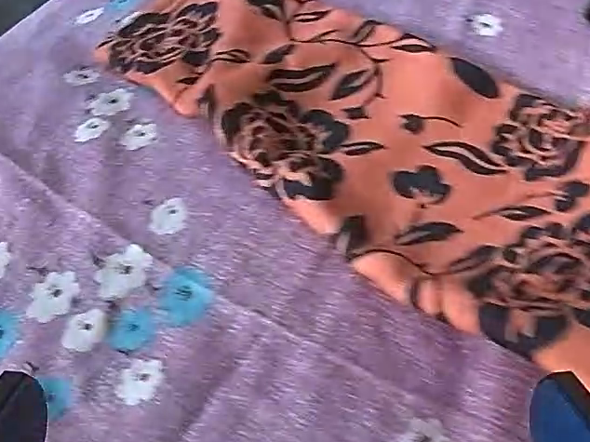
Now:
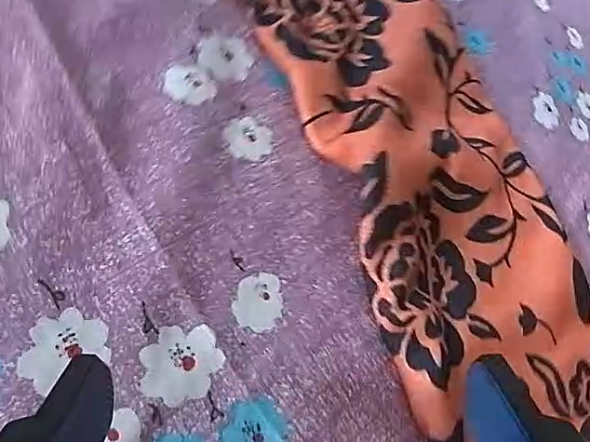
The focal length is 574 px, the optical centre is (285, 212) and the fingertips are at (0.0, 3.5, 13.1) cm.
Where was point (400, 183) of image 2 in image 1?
[231, 95]
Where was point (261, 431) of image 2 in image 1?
[190, 289]
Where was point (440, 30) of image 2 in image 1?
out of view
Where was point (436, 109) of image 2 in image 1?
[277, 38]
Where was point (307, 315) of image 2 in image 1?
[207, 209]
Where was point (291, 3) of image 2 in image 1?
[140, 46]
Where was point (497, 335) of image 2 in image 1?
[382, 146]
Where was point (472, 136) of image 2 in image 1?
[315, 35]
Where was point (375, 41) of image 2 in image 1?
[212, 28]
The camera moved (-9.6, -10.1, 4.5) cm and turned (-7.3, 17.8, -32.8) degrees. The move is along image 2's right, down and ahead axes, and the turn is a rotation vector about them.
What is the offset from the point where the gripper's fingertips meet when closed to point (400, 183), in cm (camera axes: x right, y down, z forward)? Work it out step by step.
Same point in image 1: (231, 95)
Lens distortion: small
With the camera's turn undone = (231, 95) rotated by (7.3, -17.8, 32.8) degrees = (149, -55)
Parallax in x = 149 − 400 = -251 px
Pixels from centre = 149 − 285 = -136 px
Depth = (focal length × move right − pixels from centre × move ahead) ÷ parallax = (574 × (-9.6) − (-136) × 4.5) ÷ (-251) = (-5510.4 − (-612)) ÷ (-251) = -4898.4 ÷ (-251) = 19.5 cm
Right of the camera = (x − centre x) × depth ÷ focal length = (400 − 285) × 19.5 ÷ 574 = 3.9 cm
Down from the camera = (y − centre y) × depth ÷ focal length = (183 − 212) × 19.5 ÷ 574 = -1.0 cm
From the fingertips = (right, down, depth) − fingertips = (3.9, -1.0, 19.5) − (0.0, 3.5, 13.1) = (3.9, -4.5, 6.4) cm
Would the fingertips close on that exact spot? no
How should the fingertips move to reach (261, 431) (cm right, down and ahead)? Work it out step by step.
Same point in image 1: (190, 289)
Lens distortion: small
With the camera's turn undone = (190, 289) rotated by (7.3, -17.8, 32.8) degrees = (-9, 99)
Parallax in y = 99 − 431 = -332 px
Pixels from centre = 99 − 212 = -113 px
Depth = (focal length × move down − pixels from centre × move ahead) ÷ parallax = (574 × (-10.1) − (-113) × 4.5) ÷ (-332) = (-5797.4 − (-508.5)) ÷ (-332) = -5288.9 ÷ (-332) = 15.9 cm
Right of the camera ≈ -0.7 cm
Down from the camera ≈ 6.4 cm
From the fingertips = (right, down, depth) − fingertips = (-0.7, 6.4, 15.9) − (0.0, 3.5, 13.1) = (-0.7, 2.9, 2.8) cm
Would the fingertips close on that exact spot? no
